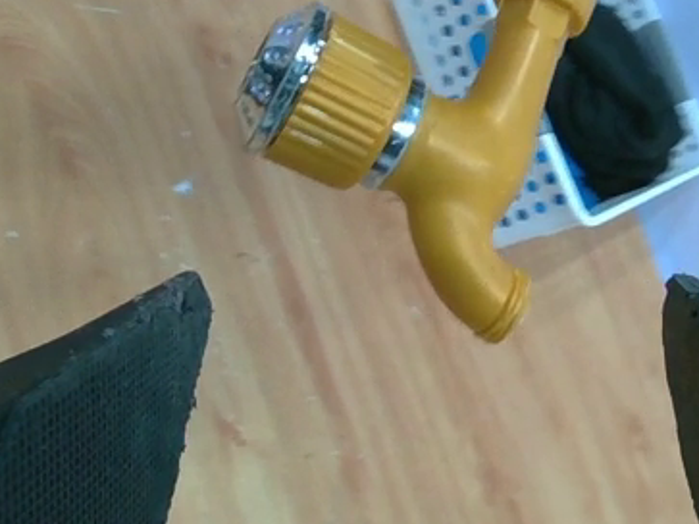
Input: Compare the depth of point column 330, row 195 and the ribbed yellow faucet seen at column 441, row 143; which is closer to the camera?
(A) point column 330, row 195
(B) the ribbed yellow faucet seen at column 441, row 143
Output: B
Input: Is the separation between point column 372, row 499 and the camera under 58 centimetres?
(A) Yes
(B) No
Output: A
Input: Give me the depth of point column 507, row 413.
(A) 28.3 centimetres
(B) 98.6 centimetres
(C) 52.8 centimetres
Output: C
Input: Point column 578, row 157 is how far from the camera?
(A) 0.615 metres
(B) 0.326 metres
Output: A
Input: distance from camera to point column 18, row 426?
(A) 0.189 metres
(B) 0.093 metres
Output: B
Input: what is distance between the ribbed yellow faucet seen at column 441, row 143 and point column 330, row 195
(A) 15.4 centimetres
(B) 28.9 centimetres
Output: B
